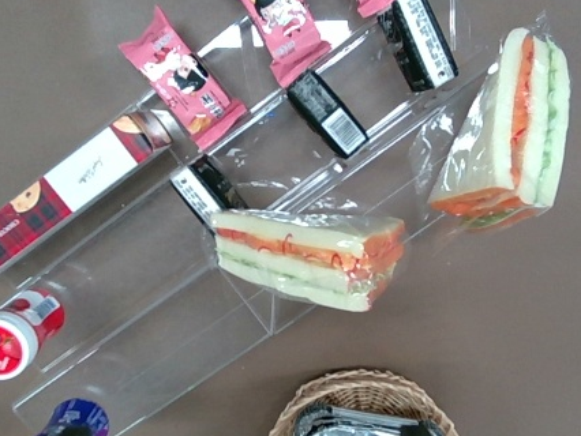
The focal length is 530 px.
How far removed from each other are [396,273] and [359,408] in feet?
0.509

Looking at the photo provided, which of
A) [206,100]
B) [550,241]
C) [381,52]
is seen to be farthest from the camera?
[550,241]

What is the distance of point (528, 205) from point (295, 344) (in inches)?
13.83

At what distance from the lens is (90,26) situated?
0.539 meters

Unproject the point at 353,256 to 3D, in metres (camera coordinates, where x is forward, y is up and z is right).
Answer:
(0.326, -0.024, 0.039)

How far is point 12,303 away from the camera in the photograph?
466 millimetres

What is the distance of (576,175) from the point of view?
0.569 meters

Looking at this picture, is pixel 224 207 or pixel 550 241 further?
pixel 550 241

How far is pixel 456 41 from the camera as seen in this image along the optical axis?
1.785 feet

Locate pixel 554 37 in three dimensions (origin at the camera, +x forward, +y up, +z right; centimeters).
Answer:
(54.5, 18.3, 26.8)

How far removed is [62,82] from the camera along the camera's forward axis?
0.548 m

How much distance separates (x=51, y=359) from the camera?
598mm

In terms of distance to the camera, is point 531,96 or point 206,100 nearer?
point 531,96

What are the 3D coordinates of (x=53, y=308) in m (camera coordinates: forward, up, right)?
(0.481, -0.085, -0.221)

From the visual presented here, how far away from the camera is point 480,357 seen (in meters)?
0.603

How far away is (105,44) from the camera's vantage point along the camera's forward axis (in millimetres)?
542

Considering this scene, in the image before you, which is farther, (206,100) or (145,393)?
(145,393)

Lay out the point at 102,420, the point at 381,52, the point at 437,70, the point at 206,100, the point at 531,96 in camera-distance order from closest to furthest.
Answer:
1. the point at 531,96
2. the point at 437,70
3. the point at 102,420
4. the point at 206,100
5. the point at 381,52

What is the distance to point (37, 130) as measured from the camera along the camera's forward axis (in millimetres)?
556

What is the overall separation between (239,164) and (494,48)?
28.6cm

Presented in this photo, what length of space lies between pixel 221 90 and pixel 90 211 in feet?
0.660

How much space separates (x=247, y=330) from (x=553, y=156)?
1.234ft

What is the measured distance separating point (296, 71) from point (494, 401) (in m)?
0.441
